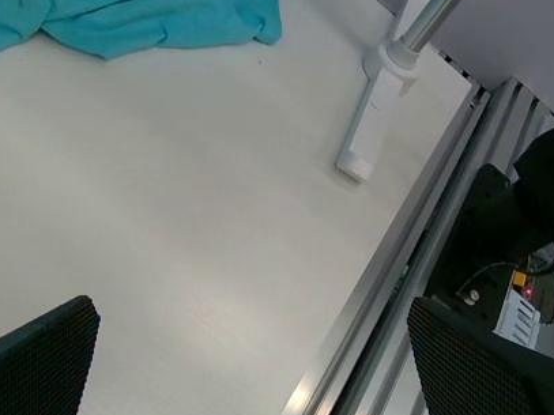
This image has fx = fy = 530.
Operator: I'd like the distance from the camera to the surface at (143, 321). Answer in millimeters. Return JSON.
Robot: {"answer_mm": 325}
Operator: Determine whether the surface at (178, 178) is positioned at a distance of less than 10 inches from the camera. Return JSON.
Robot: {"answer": false}
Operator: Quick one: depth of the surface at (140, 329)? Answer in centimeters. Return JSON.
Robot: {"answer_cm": 32.1}
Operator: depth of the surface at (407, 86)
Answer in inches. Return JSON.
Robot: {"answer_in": 22.5}
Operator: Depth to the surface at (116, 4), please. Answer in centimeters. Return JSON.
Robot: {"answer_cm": 43.0}
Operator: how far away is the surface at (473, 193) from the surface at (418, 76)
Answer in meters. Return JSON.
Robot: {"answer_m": 0.136}
